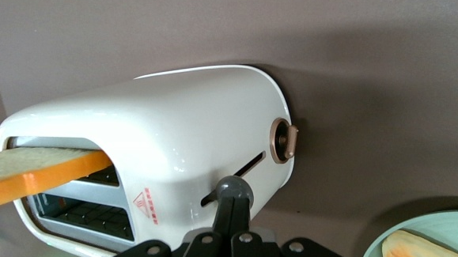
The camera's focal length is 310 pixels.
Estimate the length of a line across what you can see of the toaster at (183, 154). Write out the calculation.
True span: about 25.7 cm
Endpoints: (15, 201), (293, 125)
Span in the image = sqrt((293 - 15)^2 + (201 - 125)^2) = 288 px
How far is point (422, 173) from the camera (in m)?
0.26
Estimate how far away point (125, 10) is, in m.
0.38
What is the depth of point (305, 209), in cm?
32.3
